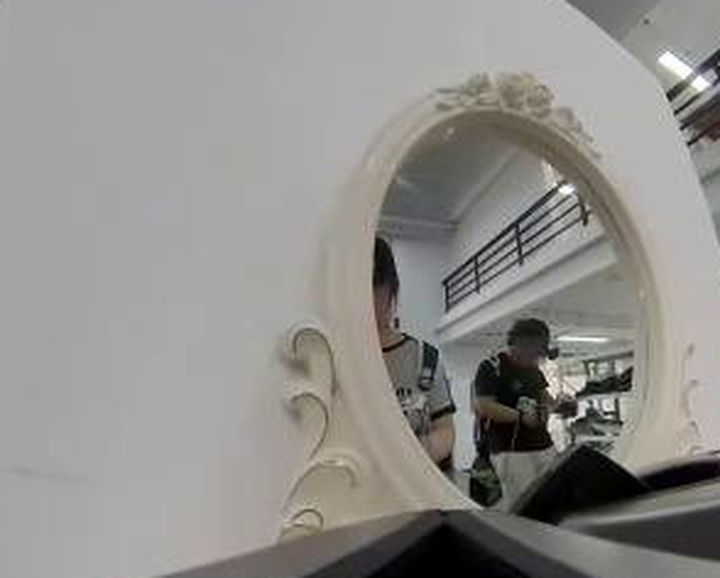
Q: Straight-line distance, the white curved back panel at x=111, y=277 to point x=255, y=344?
A: around 6.5 inches
Q: Tell me the distance from the viewpoint to point x=554, y=72.
A: around 23.5 inches
Q: what's the real distance point x=615, y=358 to point x=704, y=133
A: around 134.2 inches
Q: What is the Euclidean distance between point x=554, y=72 and point x=515, y=265?
A: around 16.3 inches
Q: Can you estimate how far point x=251, y=400 is from point x=312, y=331?
A: around 3.5 inches
Q: depth of the white curved back panel at x=111, y=277
A: around 13.9 inches
